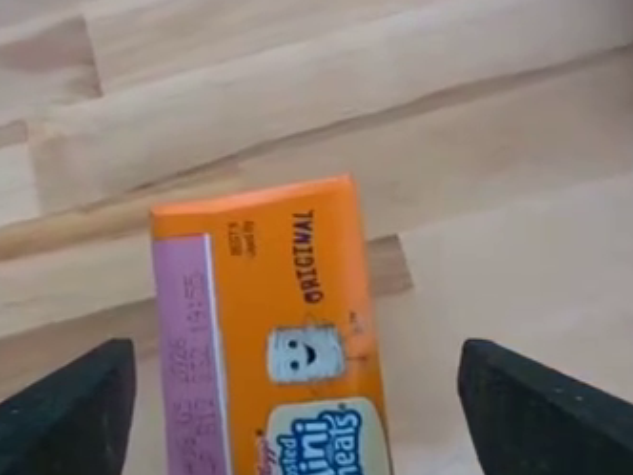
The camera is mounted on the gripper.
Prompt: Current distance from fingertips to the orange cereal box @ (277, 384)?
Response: ~0.008 metres

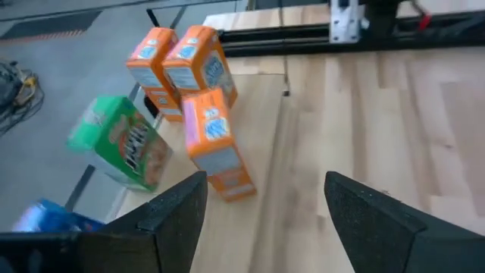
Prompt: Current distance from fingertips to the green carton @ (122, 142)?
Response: ~0.226 metres

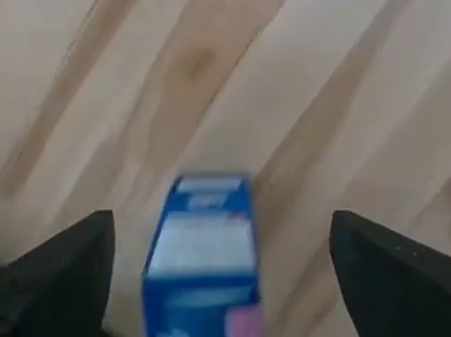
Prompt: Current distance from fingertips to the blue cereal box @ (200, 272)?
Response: ~0.048 metres

